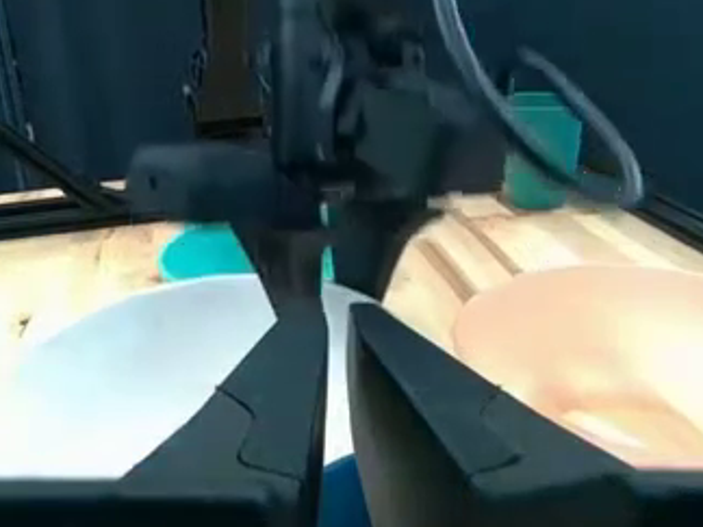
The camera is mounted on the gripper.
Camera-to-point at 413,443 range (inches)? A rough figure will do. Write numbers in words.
Three inches.
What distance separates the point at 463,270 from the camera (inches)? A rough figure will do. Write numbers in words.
Twenty-three inches.
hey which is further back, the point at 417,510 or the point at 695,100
The point at 695,100.
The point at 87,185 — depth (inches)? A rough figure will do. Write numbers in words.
Thirty inches.
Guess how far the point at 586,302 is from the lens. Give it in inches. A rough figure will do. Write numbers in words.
Seventeen inches.
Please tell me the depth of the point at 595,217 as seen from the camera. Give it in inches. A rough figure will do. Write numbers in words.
Twenty-seven inches.
